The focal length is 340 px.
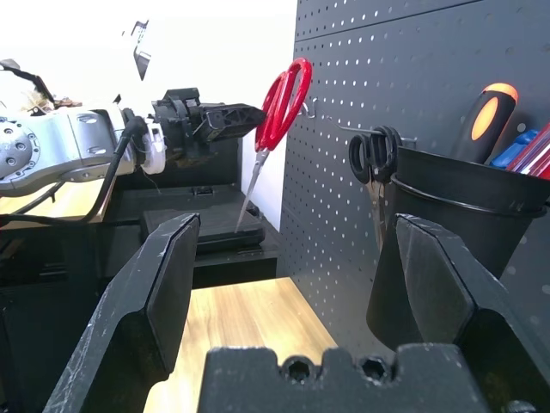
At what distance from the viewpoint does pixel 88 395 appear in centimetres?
6.1

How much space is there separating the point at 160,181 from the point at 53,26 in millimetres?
659

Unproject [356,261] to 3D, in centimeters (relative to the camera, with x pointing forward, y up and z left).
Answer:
(43.3, -7.1, -10.8)

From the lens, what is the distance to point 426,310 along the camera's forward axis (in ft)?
0.323

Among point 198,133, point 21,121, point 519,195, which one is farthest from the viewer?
point 198,133

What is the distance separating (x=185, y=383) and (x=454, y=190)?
0.380 m

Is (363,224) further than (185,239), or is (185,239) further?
(363,224)

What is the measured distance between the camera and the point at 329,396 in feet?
0.174

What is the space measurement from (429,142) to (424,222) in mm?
231

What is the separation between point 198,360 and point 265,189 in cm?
81.8

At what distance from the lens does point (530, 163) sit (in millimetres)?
187

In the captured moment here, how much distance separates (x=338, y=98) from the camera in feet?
1.491

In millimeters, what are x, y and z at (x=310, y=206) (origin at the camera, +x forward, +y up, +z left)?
(552, -2, -63)

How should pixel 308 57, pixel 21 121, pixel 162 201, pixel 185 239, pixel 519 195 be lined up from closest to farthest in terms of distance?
pixel 185 239, pixel 519 195, pixel 21 121, pixel 308 57, pixel 162 201

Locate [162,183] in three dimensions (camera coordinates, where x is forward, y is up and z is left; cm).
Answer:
(135.8, 8.4, 43.2)

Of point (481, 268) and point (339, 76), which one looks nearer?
point (481, 268)

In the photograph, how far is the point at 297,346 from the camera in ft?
1.588

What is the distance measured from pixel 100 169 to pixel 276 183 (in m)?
0.861

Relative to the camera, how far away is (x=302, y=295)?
1.951 feet

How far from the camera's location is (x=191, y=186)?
4.581 feet

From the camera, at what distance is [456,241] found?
9.7cm

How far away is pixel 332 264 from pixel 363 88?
24.3 centimetres

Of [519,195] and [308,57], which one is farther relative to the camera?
[308,57]
